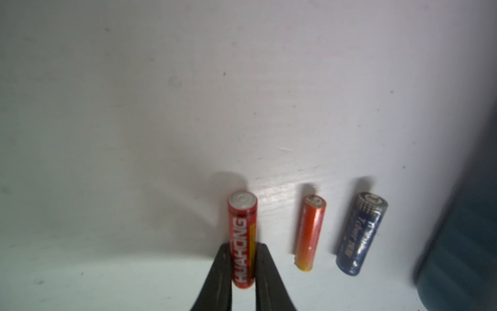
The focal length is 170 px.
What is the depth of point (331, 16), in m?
0.062
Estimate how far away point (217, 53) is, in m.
0.061
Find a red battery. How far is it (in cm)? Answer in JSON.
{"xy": [242, 234], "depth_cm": 7.7}
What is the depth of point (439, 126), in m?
0.089
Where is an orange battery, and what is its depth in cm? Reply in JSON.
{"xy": [309, 231], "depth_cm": 9.0}
